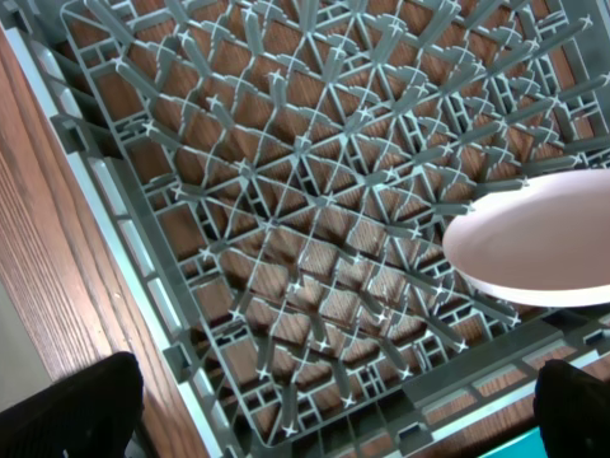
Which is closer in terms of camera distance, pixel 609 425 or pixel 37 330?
pixel 609 425

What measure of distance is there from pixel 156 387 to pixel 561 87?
0.520 meters

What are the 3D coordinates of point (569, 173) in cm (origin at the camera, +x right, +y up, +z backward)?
(24.9, 5.2, -36.6)

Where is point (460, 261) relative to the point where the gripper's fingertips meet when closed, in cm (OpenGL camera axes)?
(11.9, 0.8, -23.0)

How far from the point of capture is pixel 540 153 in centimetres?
41.7

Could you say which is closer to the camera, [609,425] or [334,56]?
[609,425]

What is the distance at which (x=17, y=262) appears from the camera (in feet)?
1.360

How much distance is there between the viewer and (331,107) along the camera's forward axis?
41.0 cm

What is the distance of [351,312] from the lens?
423mm

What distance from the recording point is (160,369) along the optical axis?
42.1 cm

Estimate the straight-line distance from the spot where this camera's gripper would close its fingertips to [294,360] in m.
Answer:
0.340

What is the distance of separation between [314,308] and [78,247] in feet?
0.774

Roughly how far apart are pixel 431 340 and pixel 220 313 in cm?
21.9

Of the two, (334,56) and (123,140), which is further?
(123,140)

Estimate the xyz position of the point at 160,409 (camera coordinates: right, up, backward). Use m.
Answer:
(-0.143, -0.179, -0.422)

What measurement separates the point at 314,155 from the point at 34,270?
28.9 centimetres

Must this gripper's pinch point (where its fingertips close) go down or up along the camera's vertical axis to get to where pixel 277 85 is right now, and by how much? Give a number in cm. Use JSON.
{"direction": "up", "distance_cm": 16.2}

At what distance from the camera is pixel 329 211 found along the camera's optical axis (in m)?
0.415

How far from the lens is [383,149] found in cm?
40.9

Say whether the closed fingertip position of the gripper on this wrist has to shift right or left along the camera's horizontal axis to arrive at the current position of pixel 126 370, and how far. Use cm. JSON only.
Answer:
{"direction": "left", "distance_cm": 4.6}

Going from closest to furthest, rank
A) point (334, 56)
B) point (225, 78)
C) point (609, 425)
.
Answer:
1. point (609, 425)
2. point (334, 56)
3. point (225, 78)

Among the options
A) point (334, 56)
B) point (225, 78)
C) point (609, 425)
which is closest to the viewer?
point (609, 425)

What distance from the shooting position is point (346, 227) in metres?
0.417

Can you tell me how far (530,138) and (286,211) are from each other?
10.56 inches

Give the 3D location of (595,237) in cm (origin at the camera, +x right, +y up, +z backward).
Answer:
(22.7, -0.6, -30.3)

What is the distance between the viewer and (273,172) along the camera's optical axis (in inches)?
16.12

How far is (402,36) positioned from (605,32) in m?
0.193
